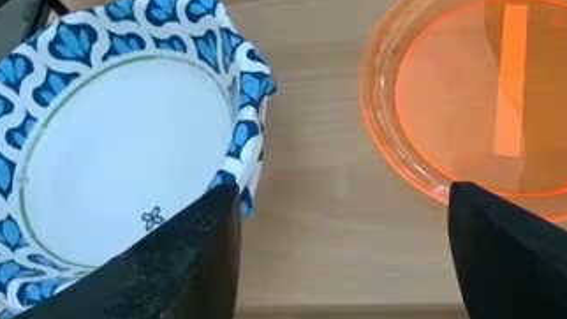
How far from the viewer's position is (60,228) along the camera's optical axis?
0.294 meters

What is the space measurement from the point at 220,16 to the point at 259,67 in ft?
0.181

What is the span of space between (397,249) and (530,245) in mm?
198

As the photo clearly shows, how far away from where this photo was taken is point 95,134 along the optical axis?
1.065ft

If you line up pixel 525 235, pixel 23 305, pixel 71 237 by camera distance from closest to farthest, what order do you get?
pixel 525 235, pixel 23 305, pixel 71 237

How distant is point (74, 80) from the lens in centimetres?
33.5

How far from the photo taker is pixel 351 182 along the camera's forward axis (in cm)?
29.5

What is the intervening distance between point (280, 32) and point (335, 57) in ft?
0.141

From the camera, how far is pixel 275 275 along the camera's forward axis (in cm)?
28.7

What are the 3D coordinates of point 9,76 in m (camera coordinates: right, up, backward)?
(-0.151, 0.046, -0.314)

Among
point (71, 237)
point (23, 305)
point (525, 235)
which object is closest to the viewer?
point (525, 235)

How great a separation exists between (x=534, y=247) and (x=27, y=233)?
27.2 centimetres

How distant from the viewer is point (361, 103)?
304 mm

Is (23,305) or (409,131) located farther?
(409,131)

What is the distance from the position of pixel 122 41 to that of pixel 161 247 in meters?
0.283

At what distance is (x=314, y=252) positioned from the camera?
28.5cm

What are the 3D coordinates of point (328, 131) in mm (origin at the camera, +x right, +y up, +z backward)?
(25, 16, -312)

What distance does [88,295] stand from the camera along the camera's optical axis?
0.066 meters

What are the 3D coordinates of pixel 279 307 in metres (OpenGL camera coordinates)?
(-0.002, -0.070, -0.281)

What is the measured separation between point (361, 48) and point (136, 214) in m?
0.156

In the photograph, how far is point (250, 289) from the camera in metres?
0.288

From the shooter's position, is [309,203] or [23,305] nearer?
[23,305]
